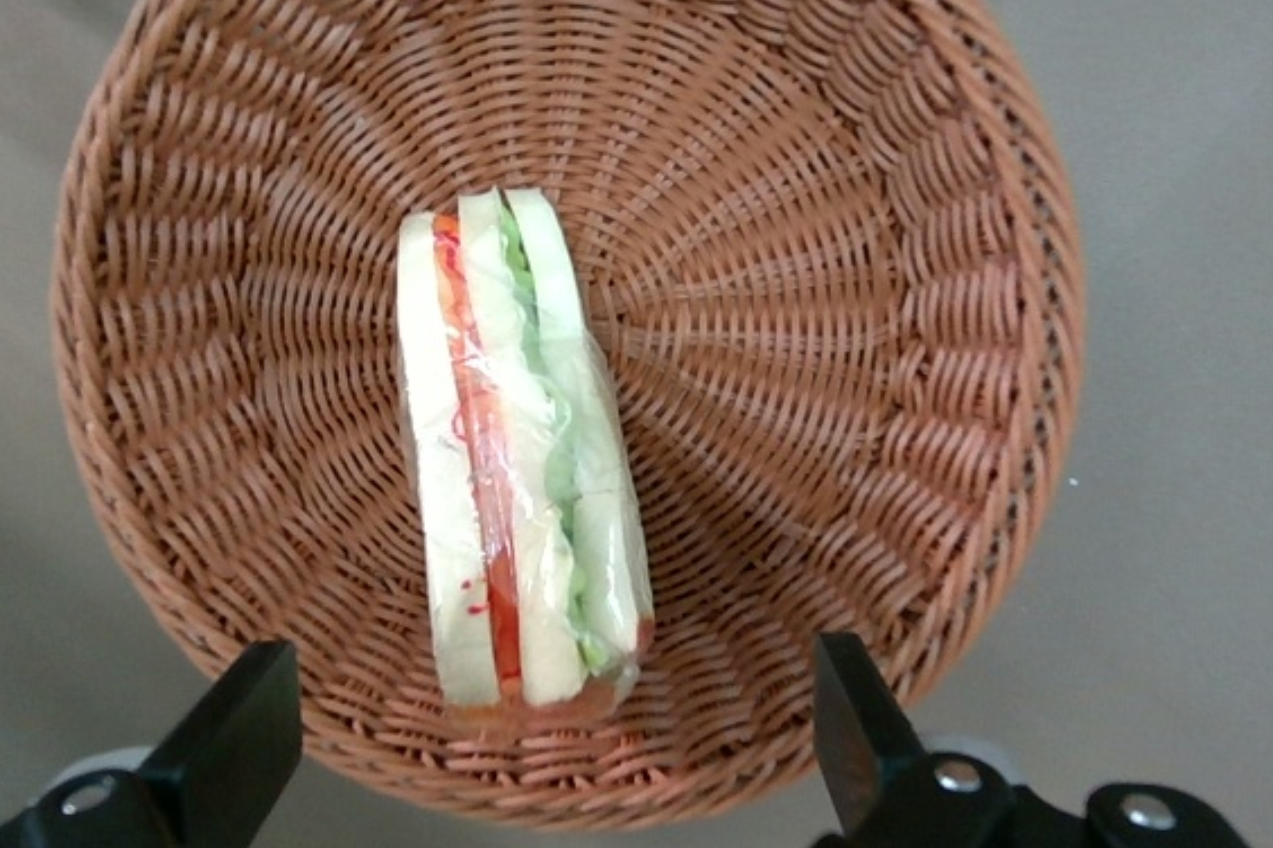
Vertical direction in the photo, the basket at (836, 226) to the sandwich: down.
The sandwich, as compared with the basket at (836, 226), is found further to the left in the image.
